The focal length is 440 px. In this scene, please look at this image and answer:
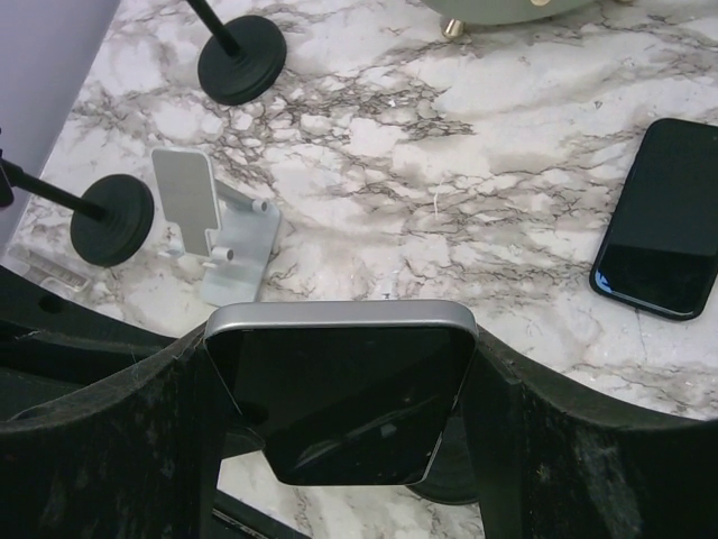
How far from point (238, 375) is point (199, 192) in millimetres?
270

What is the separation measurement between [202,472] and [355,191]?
0.34m

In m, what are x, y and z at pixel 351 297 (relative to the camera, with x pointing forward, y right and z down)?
(0.400, -0.010, 0.022)

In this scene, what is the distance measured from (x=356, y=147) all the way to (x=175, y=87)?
0.27 m

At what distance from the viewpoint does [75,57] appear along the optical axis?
64.1 cm

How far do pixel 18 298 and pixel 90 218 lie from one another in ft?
1.36

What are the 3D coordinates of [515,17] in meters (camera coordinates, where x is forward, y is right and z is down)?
(0.390, 0.137, -0.229)

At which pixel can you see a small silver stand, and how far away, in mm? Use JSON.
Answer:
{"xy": [215, 222], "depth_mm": 360}

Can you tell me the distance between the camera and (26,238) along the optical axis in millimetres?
562

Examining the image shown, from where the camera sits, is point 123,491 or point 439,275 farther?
point 439,275

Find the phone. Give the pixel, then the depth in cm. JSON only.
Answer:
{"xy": [337, 387], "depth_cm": 12.5}

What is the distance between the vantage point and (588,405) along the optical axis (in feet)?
0.24

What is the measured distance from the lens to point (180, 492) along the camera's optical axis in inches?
3.85

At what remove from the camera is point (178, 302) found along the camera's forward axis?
0.46 m

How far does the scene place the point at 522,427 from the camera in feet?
0.27

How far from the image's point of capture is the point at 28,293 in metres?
0.15

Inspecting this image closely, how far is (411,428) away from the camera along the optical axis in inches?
5.65

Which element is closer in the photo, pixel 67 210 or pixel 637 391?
pixel 637 391

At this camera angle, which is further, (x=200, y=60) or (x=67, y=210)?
(x=67, y=210)
